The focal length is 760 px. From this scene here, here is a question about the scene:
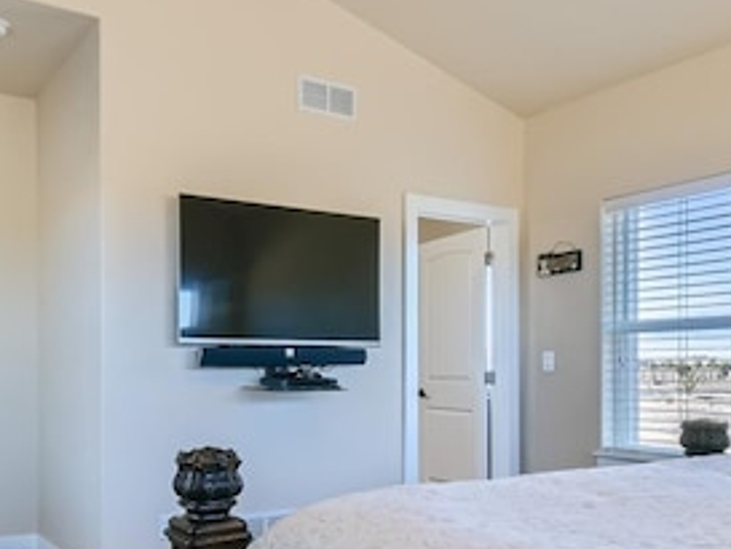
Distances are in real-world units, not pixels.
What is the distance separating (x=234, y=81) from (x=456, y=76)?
4.86ft

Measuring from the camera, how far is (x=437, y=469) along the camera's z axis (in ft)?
17.8

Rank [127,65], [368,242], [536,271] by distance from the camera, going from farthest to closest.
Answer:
[536,271], [368,242], [127,65]

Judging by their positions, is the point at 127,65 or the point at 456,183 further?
the point at 456,183

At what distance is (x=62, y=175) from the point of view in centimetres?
383

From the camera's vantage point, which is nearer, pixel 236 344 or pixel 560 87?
pixel 236 344

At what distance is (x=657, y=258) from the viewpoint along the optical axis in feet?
14.1

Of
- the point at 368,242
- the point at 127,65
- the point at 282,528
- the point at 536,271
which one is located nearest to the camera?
the point at 282,528

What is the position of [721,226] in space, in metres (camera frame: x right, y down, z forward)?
(1.70, -0.21, 4.08)

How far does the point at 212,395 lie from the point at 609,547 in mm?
2614

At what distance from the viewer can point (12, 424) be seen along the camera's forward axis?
4.04m

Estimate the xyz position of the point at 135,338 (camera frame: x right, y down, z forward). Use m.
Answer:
(-1.06, 0.29, 3.34)

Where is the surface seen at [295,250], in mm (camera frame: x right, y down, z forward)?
(-363, -111, 3786)

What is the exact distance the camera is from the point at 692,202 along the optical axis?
4.21 meters

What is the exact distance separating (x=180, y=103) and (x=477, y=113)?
196 centimetres

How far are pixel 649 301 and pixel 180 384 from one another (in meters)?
2.52

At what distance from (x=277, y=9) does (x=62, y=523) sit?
9.36ft

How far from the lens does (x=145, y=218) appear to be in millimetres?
3433

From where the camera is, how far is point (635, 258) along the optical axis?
173 inches

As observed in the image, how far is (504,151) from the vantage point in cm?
498

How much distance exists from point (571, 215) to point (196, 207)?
2.33 m

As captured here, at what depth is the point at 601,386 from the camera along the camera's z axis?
4427mm
